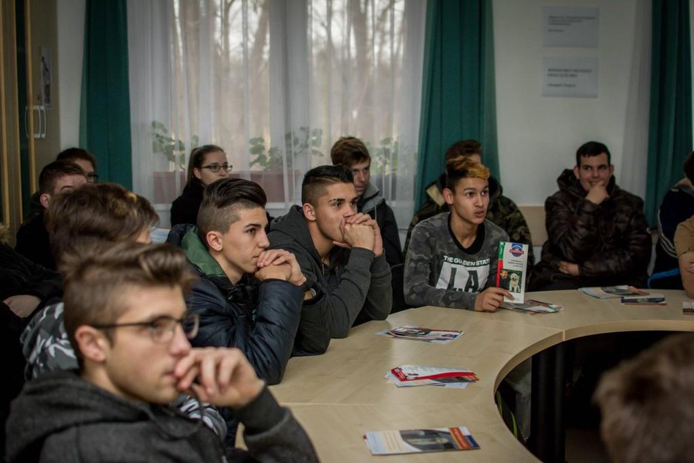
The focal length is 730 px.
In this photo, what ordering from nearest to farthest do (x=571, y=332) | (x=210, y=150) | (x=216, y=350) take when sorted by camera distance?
(x=216, y=350) → (x=571, y=332) → (x=210, y=150)

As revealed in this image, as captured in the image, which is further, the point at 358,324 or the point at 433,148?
the point at 433,148

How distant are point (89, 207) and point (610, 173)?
13.2ft

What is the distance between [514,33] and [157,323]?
4.69 meters

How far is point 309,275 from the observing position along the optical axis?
256cm

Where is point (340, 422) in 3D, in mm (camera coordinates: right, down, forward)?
(-15, 475, 1813)

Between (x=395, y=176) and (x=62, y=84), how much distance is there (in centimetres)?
246

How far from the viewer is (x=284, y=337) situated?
6.95ft

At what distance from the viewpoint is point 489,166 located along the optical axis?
5.39 metres

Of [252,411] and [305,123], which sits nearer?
[252,411]

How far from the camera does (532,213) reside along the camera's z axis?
5.46 m

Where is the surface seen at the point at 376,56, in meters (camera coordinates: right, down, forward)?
(0.21, -1.26, 5.24)

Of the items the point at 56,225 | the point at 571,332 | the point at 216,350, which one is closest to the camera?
the point at 216,350

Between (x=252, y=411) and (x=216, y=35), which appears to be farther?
(x=216, y=35)

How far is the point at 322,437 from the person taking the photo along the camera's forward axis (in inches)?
67.9

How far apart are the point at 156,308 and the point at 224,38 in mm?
4161

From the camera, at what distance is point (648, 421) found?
0.93m

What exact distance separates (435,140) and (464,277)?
6.49 ft

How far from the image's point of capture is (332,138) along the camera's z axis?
17.3 feet

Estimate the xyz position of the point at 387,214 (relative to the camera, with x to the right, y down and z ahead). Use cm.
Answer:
(27, -11, 490)

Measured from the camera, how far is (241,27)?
5.13 meters

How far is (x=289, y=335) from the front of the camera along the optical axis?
2.14 metres

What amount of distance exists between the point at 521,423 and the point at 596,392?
6.99 feet
